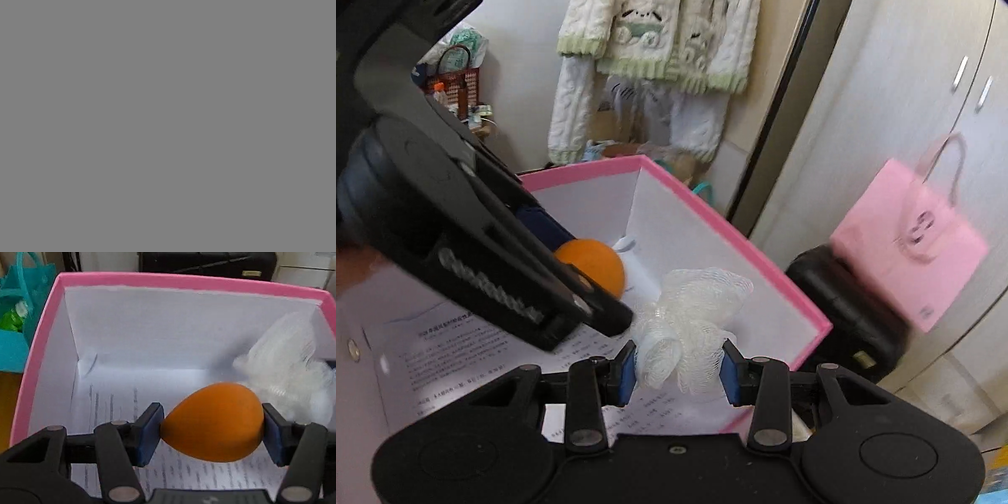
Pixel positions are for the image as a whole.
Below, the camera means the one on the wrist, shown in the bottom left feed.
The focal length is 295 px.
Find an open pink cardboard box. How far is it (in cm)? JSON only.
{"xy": [33, 349], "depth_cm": 13.9}
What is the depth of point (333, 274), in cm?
111.3
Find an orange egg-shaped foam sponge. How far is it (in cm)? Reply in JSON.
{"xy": [213, 428], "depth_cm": 12.2}
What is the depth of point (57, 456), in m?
0.074
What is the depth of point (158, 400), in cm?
24.8
